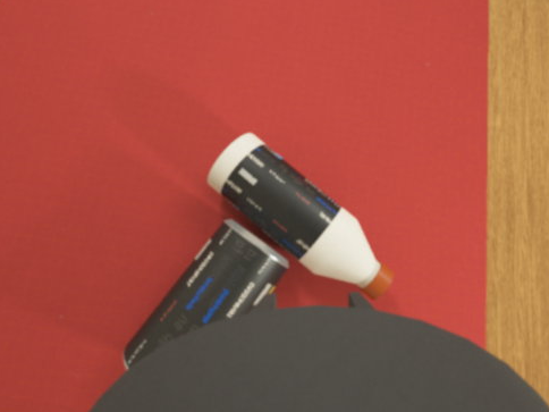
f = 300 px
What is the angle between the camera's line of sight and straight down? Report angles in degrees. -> 9 deg.
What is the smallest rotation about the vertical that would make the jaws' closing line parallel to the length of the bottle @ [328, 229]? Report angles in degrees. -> 40 deg.
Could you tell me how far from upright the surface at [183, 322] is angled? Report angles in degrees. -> 79 deg.
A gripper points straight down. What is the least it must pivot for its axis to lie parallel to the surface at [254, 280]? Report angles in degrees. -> 59 deg.
